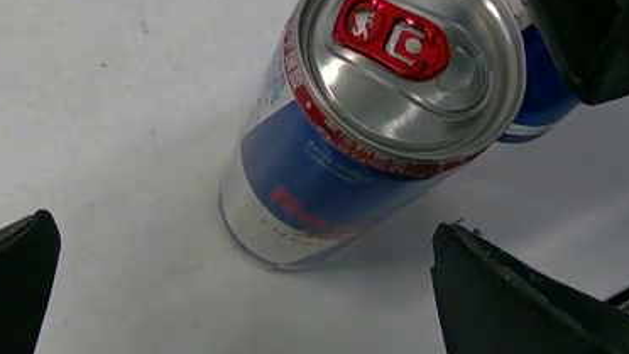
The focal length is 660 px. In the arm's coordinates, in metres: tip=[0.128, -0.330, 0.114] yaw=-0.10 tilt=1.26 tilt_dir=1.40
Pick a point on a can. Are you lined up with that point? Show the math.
Can: pixel (393, 83)
Spot straight below the gripper: (189, 301)
Error right in the image ≈ 0.025 m
Error up in the image ≈ 0.027 m
Image right, in the arm's axes = (cos(yaw), sin(yaw)) = (cos(-0.10), sin(-0.10)) = (0.995, -0.100)
Image up, in the arm's axes = (-sin(yaw), cos(yaw)) = (0.100, 0.995)
Move = error right · image right + error up · image up = 0.025 · (0.995, -0.100) + 0.027 · (0.100, 0.995) = (0.028, 0.024) m
Target = tip + move = (0.128, -0.330) + (0.028, 0.024) = (0.156, -0.306) m
Length of the move = √(0.028² + 0.024²) = 0.037 m
Lined up (within 0.02 m)? 0.037 ≥ 0.02, so no
